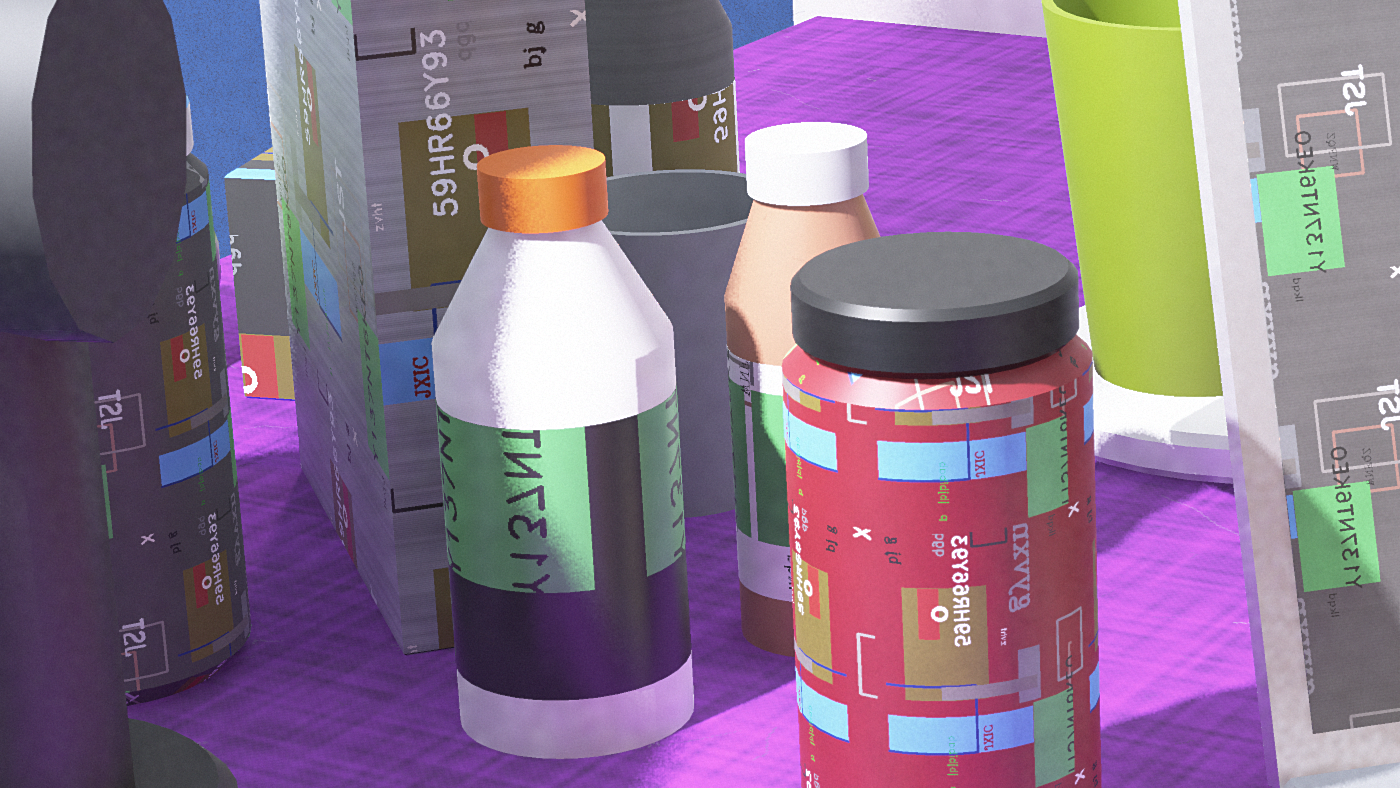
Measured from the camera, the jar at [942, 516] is 31.9 inches away.
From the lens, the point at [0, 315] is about 30.2 inches away.
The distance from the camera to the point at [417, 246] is 38.0 inches.
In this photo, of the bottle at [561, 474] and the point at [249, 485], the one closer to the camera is the bottle at [561, 474].
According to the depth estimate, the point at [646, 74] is 44.8 inches from the camera.
